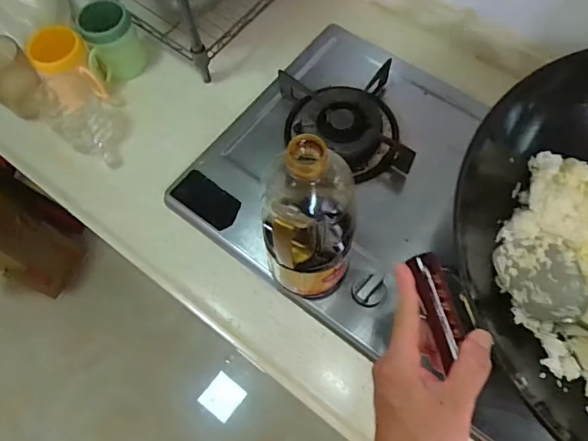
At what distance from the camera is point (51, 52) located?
76.0 centimetres

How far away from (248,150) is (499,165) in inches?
13.87

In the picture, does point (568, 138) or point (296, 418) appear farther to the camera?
point (296, 418)

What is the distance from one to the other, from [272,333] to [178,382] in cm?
102.4

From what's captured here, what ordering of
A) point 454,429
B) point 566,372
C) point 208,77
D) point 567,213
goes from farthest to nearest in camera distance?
point 208,77
point 567,213
point 566,372
point 454,429

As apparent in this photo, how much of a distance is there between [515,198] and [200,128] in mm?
488

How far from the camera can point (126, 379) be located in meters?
1.454

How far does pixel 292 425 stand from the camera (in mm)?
1380

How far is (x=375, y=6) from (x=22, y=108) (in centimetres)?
63.6

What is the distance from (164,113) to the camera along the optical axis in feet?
2.518

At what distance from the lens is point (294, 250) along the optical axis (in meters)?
0.509

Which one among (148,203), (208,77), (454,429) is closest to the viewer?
(454,429)

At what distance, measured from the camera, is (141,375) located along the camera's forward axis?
146.4cm

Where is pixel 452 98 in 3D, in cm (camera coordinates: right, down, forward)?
(25.1, -19.5, 75.1)

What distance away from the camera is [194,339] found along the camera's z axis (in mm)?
1479

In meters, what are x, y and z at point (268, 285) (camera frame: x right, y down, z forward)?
(-0.035, 0.087, 0.638)

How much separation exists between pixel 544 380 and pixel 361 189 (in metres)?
0.363

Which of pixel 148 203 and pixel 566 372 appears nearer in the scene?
pixel 566 372

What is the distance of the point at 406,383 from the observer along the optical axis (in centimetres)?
33.7

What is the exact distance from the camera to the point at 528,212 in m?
0.521

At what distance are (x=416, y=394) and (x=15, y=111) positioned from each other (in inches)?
31.30

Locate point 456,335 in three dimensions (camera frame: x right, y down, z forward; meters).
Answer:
(0.127, 0.090, 0.367)
